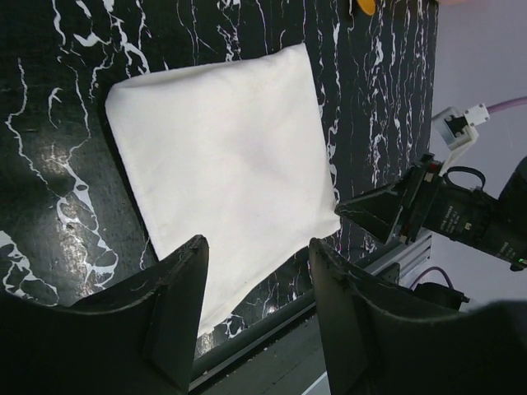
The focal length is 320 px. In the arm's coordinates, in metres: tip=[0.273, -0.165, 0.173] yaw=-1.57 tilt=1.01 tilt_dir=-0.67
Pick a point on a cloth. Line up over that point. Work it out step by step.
Cloth: at (220, 141)
Spot straight below the gripper: (122, 202)
Error right in the picture ≈ 0.095 m
Error up in the picture ≈ 0.053 m
Picture right, in the arm's axes = (cos(yaw), sin(yaw)) = (cos(-1.57), sin(-1.57)) = (0.001, -1.000)
Picture up, in the arm's axes = (-sin(yaw), cos(yaw)) = (1.000, 0.001)
Move = error right × picture right + error up × picture up = 0.095 × (0.001, -1.000) + 0.053 × (1.000, 0.001) = (0.053, -0.095) m
New position = tip + move = (0.273, -0.165) + (0.053, -0.095) = (0.326, -0.260) m
Distance to move = √(0.053² + (-0.095)²) = 0.109 m
Already lined up (within 0.02 m)? 0.109 ≥ 0.02, so no
